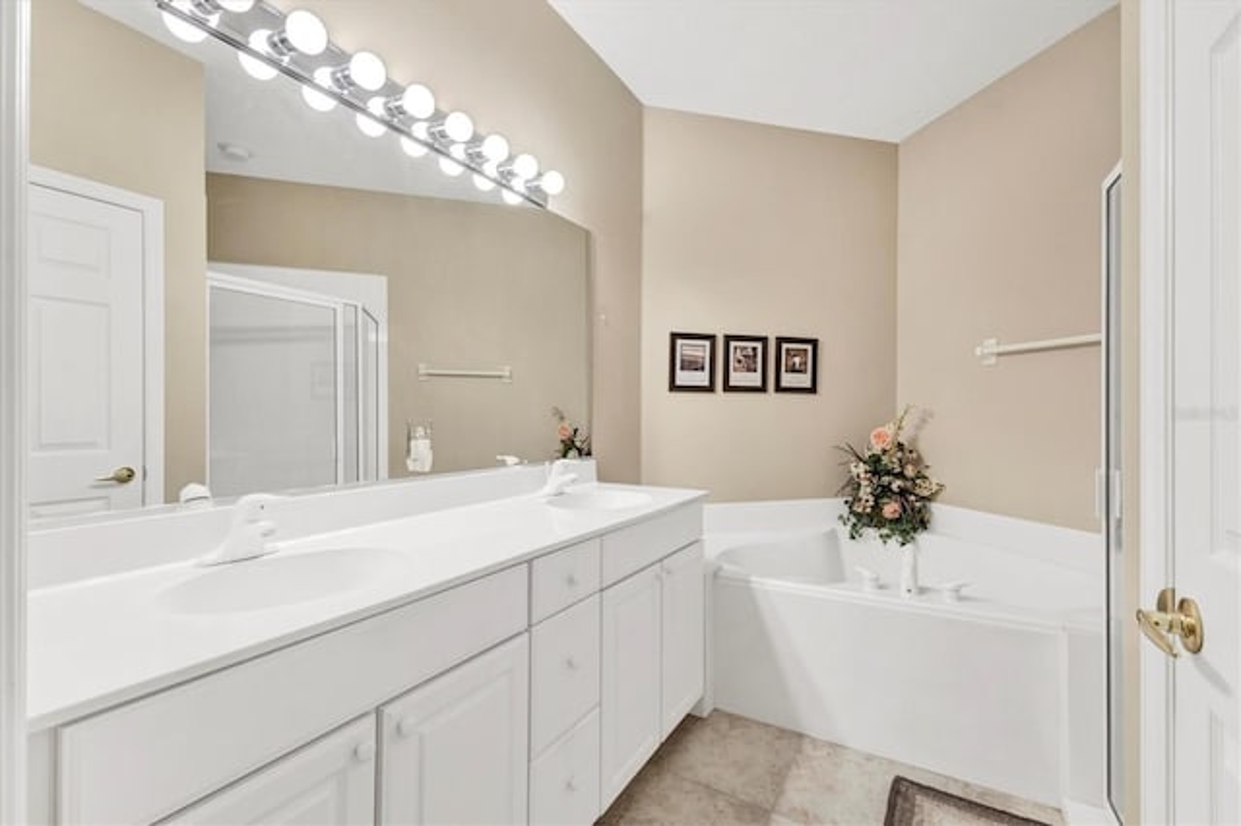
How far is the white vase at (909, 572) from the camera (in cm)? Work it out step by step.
Edges: (907, 543), (910, 596)
Real size ≈ 21.2 cm
Size in pixels = sqrt((910 - 907)^2 + (596 - 543)^2) = 53 px
Focal length ≈ 590 px
Distance = focal length * real size / size in pixels = 590 * 21.2 / 53 = 236.0 cm
